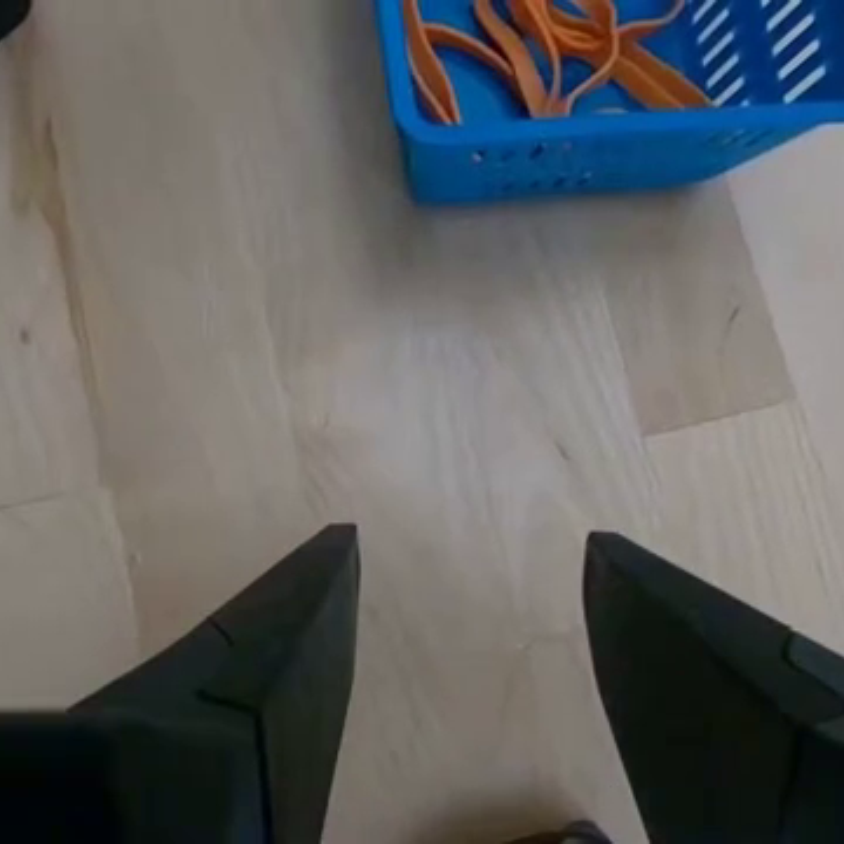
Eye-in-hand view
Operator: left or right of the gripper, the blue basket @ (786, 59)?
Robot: Right
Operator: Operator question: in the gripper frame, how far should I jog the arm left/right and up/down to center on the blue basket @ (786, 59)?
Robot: Right by 8.7 cm, then up by 7.7 cm
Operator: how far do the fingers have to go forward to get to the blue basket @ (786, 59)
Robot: Approx. 11.8 cm
